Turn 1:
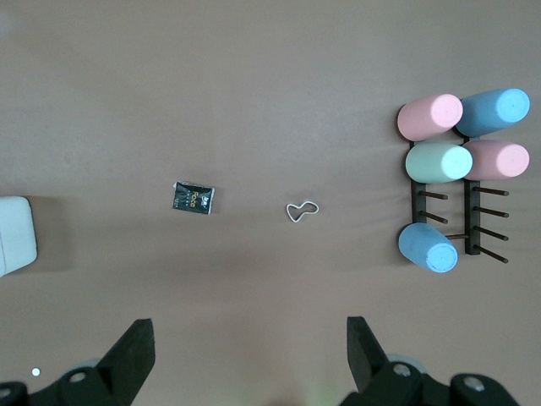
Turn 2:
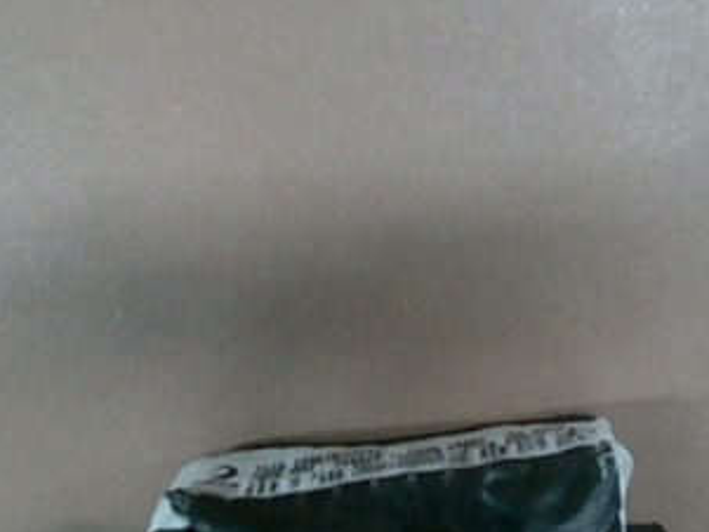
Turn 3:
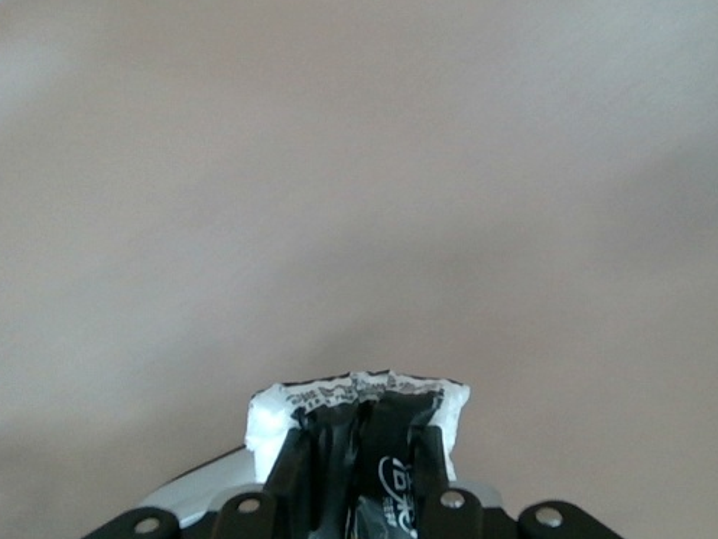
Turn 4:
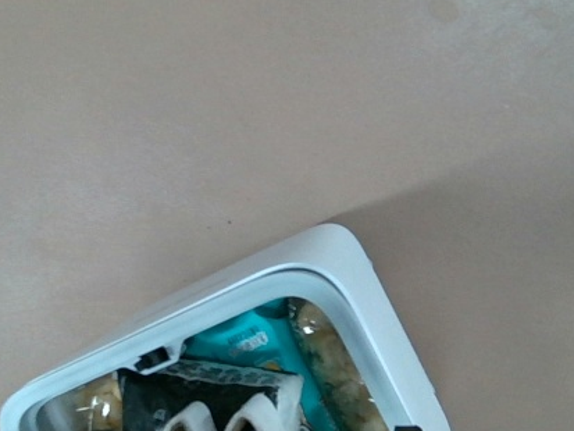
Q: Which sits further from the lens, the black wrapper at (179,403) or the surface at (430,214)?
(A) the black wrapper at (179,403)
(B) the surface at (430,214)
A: (B) the surface at (430,214)
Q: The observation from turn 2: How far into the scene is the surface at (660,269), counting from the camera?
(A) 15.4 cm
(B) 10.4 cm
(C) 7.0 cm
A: (A) 15.4 cm
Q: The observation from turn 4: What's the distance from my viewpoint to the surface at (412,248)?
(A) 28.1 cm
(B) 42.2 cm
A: (A) 28.1 cm
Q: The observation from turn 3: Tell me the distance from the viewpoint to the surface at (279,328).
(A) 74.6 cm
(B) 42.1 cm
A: (B) 42.1 cm
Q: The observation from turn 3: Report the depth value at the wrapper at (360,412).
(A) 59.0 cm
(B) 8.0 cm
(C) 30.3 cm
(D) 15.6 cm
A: (D) 15.6 cm
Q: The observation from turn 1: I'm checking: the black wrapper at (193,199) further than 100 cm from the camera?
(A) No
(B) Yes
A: (A) No
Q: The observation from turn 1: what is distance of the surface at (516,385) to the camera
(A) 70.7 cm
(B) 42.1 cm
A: (A) 70.7 cm
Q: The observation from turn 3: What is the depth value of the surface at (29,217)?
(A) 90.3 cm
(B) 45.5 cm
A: (B) 45.5 cm
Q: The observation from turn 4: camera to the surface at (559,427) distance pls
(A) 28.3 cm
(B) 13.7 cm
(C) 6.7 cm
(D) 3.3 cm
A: (A) 28.3 cm
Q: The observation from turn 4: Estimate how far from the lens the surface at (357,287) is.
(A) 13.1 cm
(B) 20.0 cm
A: (B) 20.0 cm
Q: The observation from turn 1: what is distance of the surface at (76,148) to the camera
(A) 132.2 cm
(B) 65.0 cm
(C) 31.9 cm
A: (B) 65.0 cm
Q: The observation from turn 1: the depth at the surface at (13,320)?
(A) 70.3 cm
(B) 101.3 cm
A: (A) 70.3 cm
